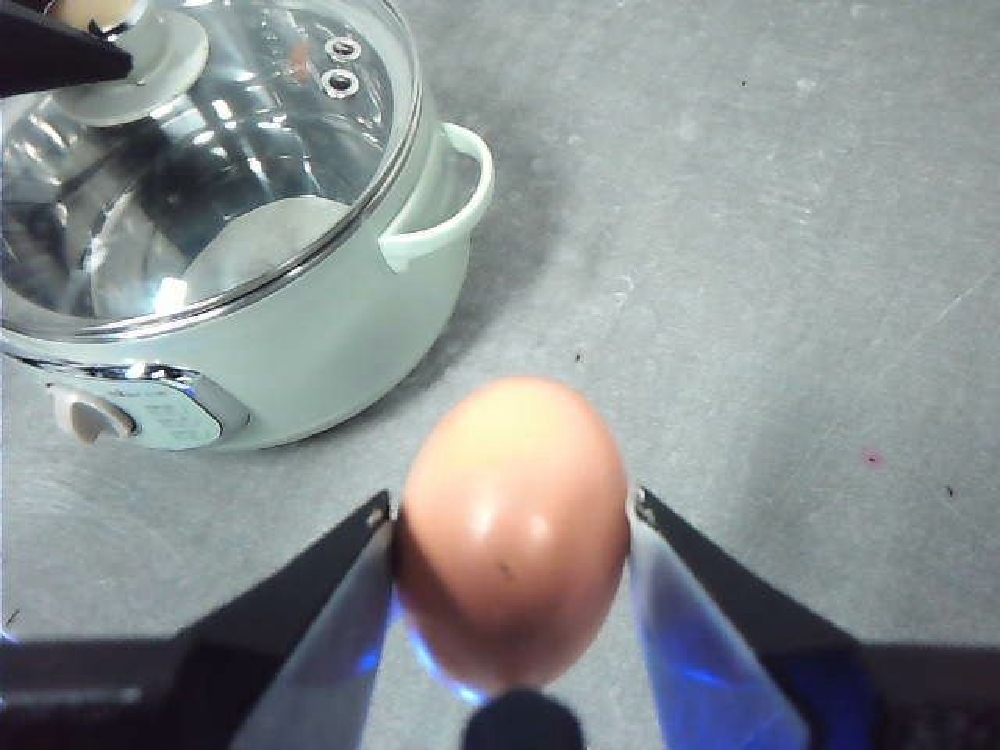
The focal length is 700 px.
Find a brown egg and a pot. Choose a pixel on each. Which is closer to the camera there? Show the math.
Brown egg: pixel (511, 535), depth ≈ 10.9 cm
Pot: pixel (238, 219), depth ≈ 44.9 cm
Comparison: 10.9 < 44.9
Closer: brown egg
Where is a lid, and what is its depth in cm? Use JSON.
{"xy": [172, 191], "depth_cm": 43.0}
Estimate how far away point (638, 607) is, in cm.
11.9
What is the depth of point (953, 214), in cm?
41.7
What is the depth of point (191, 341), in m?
0.283
